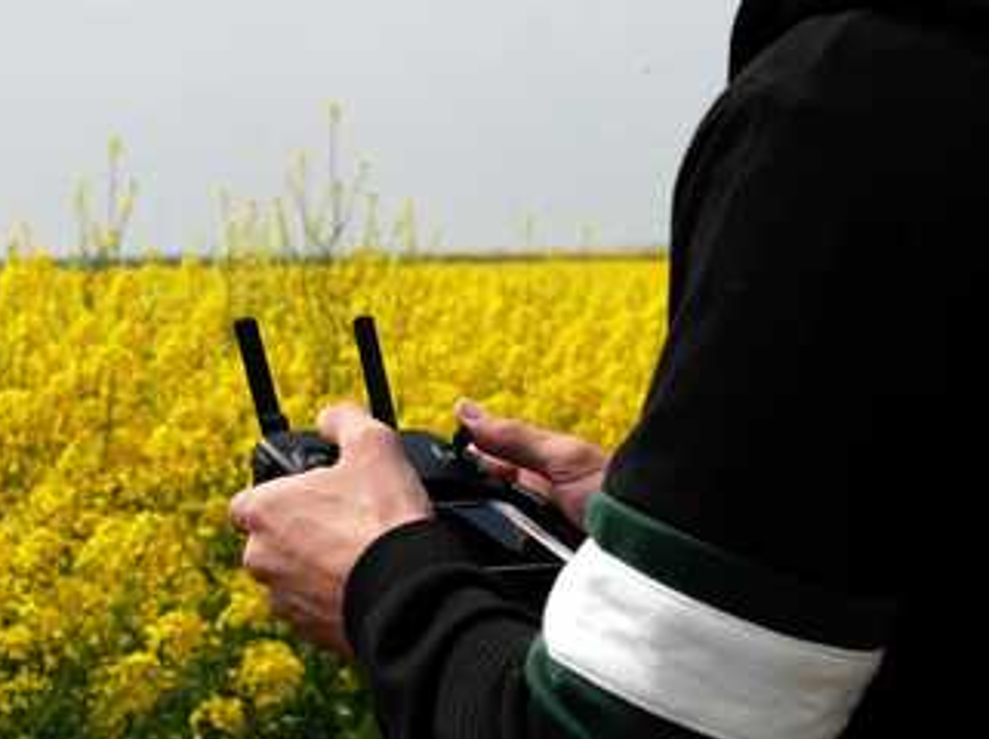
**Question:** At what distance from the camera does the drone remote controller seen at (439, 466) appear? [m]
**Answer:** The camera sees the drone remote controller seen at (439, 466) at a depth of 1.60 metres.

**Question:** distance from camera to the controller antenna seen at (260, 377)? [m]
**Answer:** The controller antenna seen at (260, 377) lies at roughly 1.68 metres from the camera.

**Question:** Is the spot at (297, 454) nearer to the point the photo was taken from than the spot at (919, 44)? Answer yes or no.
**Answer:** No

